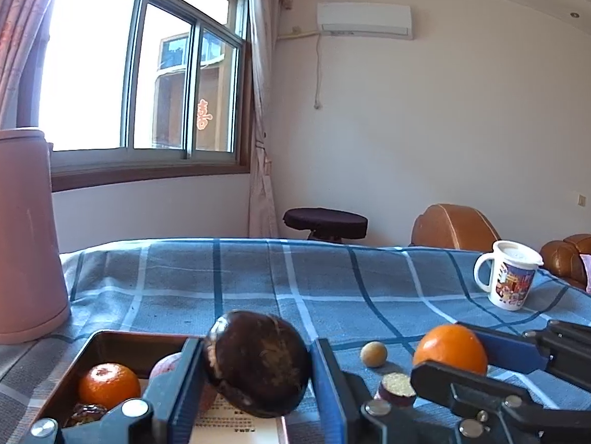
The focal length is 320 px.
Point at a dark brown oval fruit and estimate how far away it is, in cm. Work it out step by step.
Position in the image: (258, 362)
Edge pixels: (205, 346), (308, 380)
Apparent span = √((308 - 205)² + (380 - 346)²) = 108 px
Physical span ≈ 3.8 cm
Distance = focal length · physical span / apparent span = 320 · 3.8 / 108 = 11.3 cm
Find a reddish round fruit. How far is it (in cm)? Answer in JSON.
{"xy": [449, 343], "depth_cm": 12.0}
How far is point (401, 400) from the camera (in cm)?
20.9
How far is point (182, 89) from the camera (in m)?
1.694
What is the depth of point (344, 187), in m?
2.486
